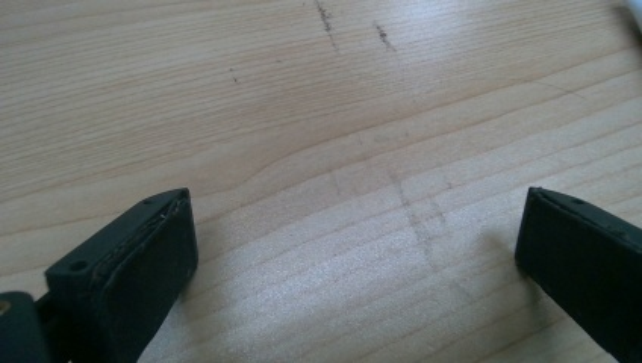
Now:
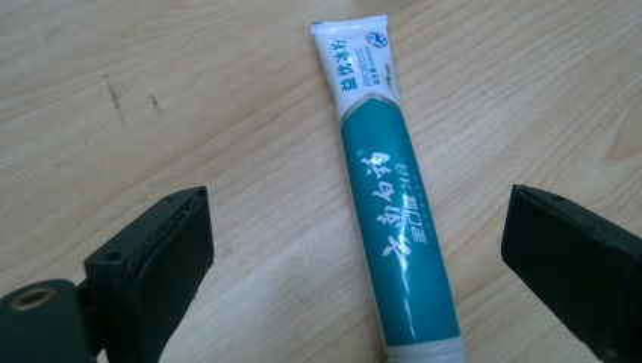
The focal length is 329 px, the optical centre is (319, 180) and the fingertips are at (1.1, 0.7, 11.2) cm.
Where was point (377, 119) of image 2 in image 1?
out of view
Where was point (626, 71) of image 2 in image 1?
out of view
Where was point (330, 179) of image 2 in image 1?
out of view
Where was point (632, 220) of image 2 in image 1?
out of view
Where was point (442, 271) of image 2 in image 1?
out of view
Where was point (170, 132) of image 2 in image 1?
[406, 75]
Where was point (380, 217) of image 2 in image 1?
out of view
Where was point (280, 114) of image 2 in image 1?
[576, 89]
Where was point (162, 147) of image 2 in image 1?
[394, 92]
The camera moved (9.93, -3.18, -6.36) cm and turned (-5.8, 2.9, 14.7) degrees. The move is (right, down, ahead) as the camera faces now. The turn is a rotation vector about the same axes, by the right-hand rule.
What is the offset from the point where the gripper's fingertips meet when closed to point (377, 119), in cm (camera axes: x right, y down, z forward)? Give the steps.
Same point in image 1: out of view, so can't triangulate
Estimated depth ≈ 15.7 cm
Right of the camera = (x − centre x) × depth / focal length = (377 − 319) × 15.7 / 329 = 2.8 cm
Down from the camera = (y − centre y) × depth / focal length = (119 − 180) × 15.7 / 329 = -2.9 cm
Offset = (right, down, depth) − fingertips = (2.8, -2.9, 15.7) − (1.1, 0.7, 11.2) = (1.7, -3.6, 4.5) cm
Between the fingers? no
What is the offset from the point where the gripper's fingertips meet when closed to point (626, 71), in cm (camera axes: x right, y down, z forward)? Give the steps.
Same point in image 1: out of view, so can't triangulate
Estimated depth ≈ 18.2 cm
Right of the camera = (x − centre x) × depth / focal length = (626 − 319) × 18.2 / 329 = 17.0 cm
Down from the camera = (y − centre y) × depth / focal length = (71 − 180) × 18.2 / 329 = -6.0 cm
Offset = (right, down, depth) − fingertips = (17.0, -6.0, 18.2) − (1.1, 0.7, 11.2) = (15.9, -6.7, 7.0) cm
Between the fingers? no
